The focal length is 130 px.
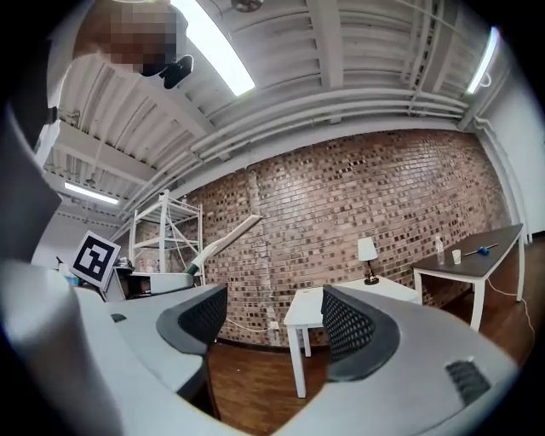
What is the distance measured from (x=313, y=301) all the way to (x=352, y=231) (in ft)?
2.466

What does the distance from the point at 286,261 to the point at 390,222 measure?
3.732ft

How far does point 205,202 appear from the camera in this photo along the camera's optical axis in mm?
1817

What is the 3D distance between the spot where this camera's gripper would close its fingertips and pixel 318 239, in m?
1.215

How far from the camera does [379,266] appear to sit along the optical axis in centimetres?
98.7

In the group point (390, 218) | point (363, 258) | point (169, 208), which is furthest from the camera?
point (169, 208)

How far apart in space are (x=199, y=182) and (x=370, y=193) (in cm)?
243.0

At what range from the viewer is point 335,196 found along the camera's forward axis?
1255 millimetres

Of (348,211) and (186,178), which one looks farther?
(186,178)

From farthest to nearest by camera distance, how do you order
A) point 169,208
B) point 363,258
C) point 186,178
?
point 186,178, point 169,208, point 363,258

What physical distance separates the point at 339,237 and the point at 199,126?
6.532 ft

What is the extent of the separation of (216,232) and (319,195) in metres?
1.358

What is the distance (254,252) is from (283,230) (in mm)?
418

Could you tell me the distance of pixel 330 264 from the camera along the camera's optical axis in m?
1.141

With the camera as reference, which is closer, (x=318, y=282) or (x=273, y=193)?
(x=318, y=282)

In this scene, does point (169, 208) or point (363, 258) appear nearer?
point (363, 258)

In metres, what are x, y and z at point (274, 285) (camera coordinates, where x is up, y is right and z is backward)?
(-0.682, 0.015, -1.263)

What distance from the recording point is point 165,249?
1.881m

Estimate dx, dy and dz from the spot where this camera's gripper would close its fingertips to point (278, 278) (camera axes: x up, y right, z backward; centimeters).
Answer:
(-54.3, 6.6, -116.0)

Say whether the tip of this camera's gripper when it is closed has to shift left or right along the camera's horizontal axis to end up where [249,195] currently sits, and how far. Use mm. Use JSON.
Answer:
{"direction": "left", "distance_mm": 297}

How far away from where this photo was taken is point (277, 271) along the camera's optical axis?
50.65 inches

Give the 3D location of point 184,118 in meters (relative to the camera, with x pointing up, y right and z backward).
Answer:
(1.144, -0.996, -1.043)

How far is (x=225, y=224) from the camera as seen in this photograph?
160.9 cm

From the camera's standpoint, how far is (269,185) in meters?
1.522

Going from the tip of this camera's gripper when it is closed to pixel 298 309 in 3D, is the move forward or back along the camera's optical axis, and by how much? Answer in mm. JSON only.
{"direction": "forward", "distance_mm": 646}

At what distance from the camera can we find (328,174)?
4.344ft

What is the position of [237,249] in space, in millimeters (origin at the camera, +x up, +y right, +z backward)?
(-340, -430, -1484)
